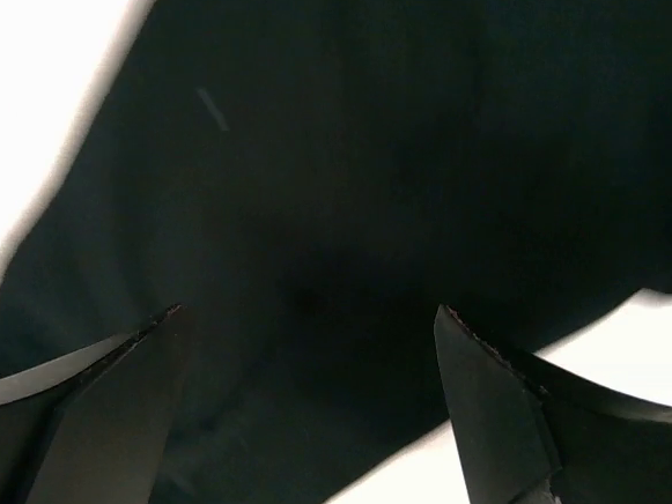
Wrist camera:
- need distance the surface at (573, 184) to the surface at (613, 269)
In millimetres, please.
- 36 mm
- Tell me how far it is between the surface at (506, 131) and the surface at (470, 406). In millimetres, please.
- 101 mm
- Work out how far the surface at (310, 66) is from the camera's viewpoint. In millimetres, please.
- 181 mm
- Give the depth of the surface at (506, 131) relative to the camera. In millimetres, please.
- 165 mm
